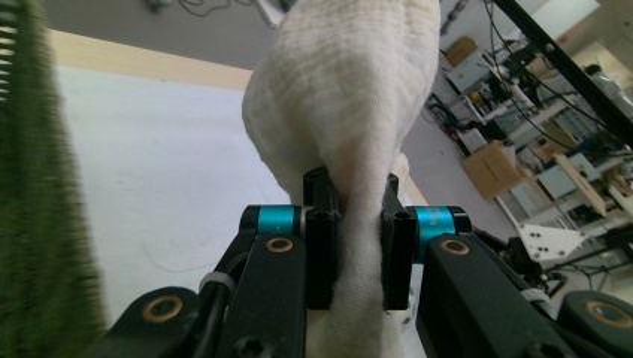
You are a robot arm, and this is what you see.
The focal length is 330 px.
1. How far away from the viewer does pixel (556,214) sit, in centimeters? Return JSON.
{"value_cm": 349.4}
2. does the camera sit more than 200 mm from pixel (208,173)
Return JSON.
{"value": true}
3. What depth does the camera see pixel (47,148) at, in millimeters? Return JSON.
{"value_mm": 162}
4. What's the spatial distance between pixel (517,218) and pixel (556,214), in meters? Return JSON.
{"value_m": 0.634}
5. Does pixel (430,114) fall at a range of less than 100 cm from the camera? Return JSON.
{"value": false}
